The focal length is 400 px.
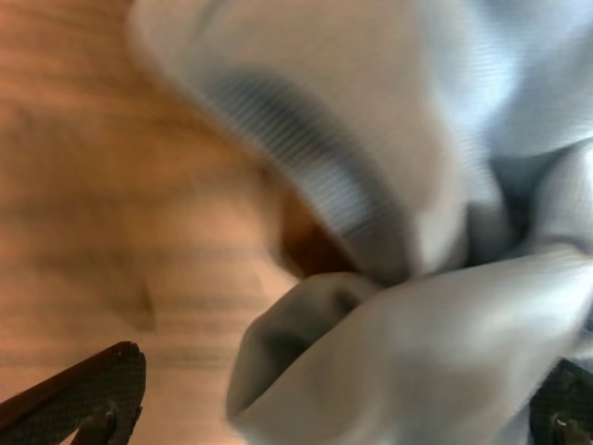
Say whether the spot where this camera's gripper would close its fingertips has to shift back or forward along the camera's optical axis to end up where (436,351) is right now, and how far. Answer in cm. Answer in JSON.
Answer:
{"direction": "back", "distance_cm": 2.0}

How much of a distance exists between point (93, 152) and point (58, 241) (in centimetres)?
2.5

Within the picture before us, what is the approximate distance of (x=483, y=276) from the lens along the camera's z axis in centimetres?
7.5

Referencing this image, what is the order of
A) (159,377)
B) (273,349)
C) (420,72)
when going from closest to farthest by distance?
(420,72), (273,349), (159,377)

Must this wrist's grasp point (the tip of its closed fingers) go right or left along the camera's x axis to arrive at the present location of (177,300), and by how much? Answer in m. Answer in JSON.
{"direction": "left", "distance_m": 0.039}

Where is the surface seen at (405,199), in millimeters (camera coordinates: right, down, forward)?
(22, -5, 80)

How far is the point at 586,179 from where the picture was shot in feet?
0.25

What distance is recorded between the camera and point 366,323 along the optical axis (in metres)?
0.08

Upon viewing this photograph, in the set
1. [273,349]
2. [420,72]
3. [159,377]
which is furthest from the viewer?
[159,377]

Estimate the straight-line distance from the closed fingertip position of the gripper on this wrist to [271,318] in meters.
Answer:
0.02

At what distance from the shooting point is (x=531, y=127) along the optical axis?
0.252 ft

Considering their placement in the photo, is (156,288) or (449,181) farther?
(156,288)

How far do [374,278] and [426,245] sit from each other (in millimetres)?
15

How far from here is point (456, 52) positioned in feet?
0.24

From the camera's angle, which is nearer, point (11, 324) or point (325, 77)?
point (325, 77)

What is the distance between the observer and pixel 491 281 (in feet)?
0.24

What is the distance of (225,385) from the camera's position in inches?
4.61

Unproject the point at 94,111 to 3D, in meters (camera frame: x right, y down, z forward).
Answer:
(-0.040, -0.022, 0.085)

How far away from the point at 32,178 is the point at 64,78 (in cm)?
2.4

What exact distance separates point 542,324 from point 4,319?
130 millimetres

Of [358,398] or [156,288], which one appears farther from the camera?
[156,288]

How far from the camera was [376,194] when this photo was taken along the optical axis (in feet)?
0.27

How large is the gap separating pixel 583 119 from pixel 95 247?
0.11 meters

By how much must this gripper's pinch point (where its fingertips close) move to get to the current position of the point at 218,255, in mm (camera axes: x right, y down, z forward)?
(-27, -26, 3)

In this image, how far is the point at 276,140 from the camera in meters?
0.08

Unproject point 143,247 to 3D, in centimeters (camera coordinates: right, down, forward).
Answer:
(-3.6, 0.6, 9.9)

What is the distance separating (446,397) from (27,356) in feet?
0.36
